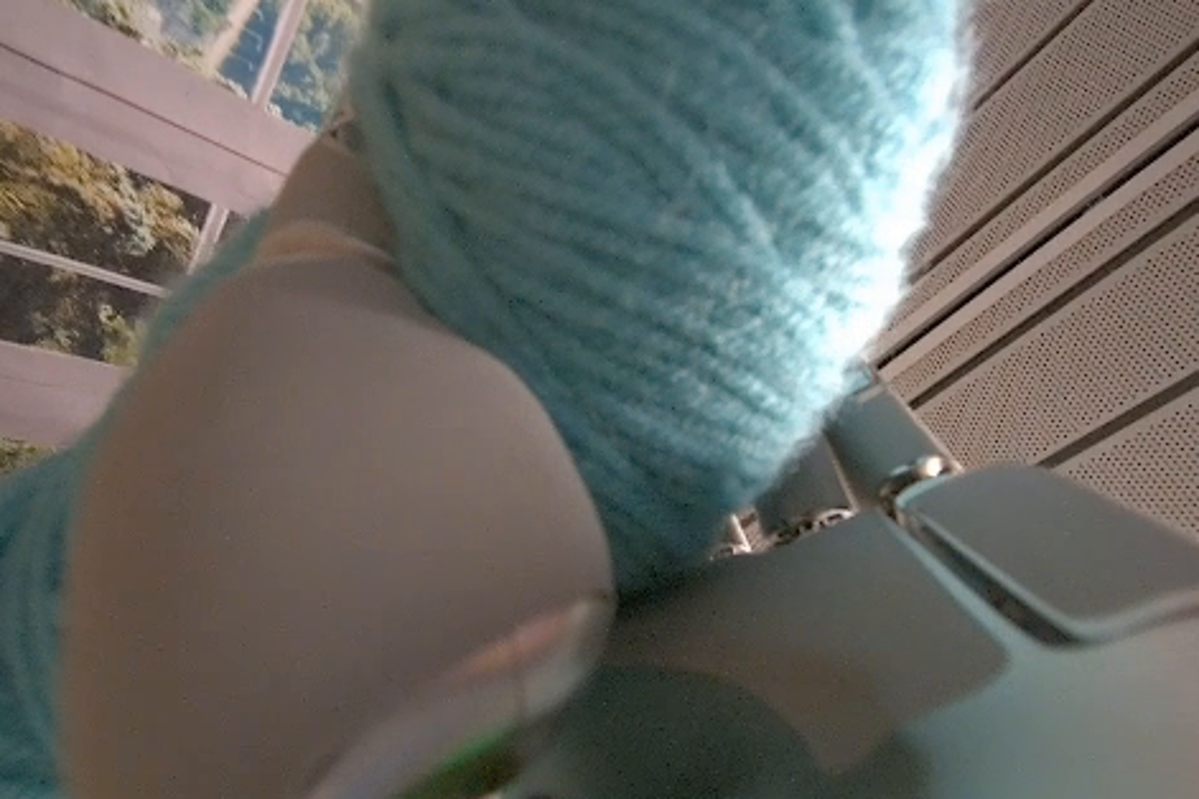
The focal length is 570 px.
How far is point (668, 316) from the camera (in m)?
0.071
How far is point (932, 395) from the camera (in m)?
1.078
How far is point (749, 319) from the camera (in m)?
0.075
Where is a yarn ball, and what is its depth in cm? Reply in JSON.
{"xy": [658, 108], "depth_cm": 6.7}
